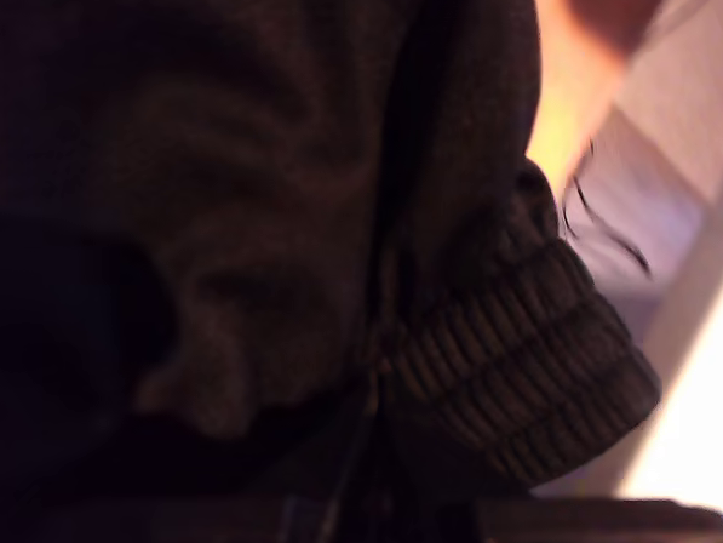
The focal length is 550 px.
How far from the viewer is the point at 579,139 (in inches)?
6.37

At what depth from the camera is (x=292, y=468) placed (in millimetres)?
87

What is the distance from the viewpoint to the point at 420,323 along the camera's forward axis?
14.0 centimetres

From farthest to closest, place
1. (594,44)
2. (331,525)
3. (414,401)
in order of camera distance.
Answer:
1. (594,44)
2. (414,401)
3. (331,525)

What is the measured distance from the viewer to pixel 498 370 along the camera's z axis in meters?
0.14

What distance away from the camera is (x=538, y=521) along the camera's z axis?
0.05 metres

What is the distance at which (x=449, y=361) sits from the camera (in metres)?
0.14

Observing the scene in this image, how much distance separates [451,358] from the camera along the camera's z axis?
5.39 inches

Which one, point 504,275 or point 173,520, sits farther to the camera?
point 504,275

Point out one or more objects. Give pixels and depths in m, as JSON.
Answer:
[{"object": "ribbed waistband", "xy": [534, 363], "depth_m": 0.136}]

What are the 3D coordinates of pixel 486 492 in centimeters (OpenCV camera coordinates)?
(1.8, 3.2, 7.9)

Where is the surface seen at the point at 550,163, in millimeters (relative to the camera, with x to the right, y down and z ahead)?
(54, -31, 158)

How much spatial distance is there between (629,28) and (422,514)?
154 mm

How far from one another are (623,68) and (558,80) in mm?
26

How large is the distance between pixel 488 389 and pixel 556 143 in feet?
0.24

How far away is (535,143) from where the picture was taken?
15.5 centimetres

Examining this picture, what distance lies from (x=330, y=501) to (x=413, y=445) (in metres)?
0.02

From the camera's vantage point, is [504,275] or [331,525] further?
[504,275]
